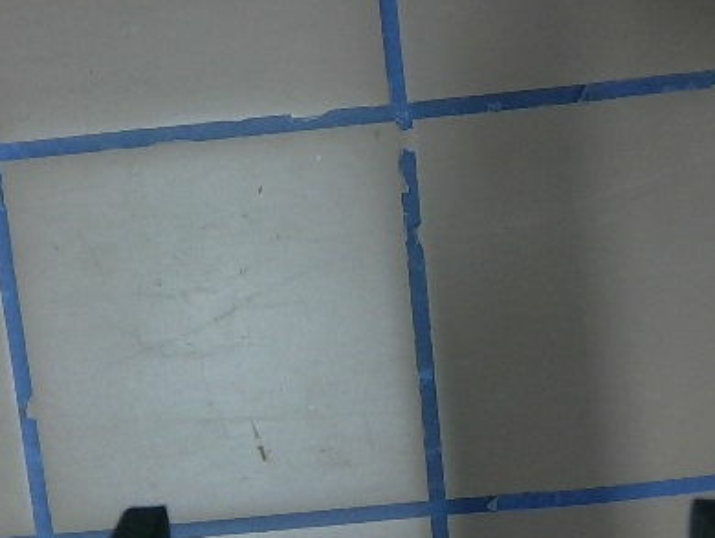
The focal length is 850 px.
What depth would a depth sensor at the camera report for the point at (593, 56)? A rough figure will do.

47 cm

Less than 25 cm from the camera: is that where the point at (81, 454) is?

no

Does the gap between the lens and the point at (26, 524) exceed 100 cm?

no

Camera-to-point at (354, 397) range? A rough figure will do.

51 cm

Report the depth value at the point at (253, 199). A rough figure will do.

48 cm

